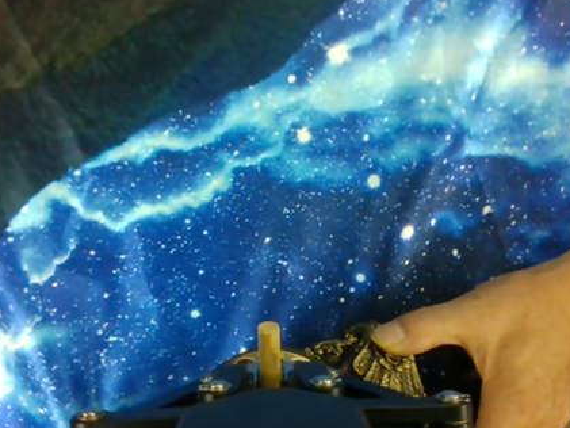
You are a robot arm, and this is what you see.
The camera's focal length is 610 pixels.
From the lens, pixel (167,117) is about 33.0 centimeters away.
The image puts pixel (356,197) at a depth of 35.9 centimeters.
The image puts pixel (220,294) at a depth of 35.9 centimeters.
Judging by eye, pixel (161,383) is 36.2 centimeters from the camera.
The distance between the lens and pixel (190,184) is 34.1 centimeters.
The actual distance between pixel (220,294) and pixel (190,184) is close to 6.8 centimeters.
The camera sees pixel (356,249) at a depth of 36.7 centimeters.
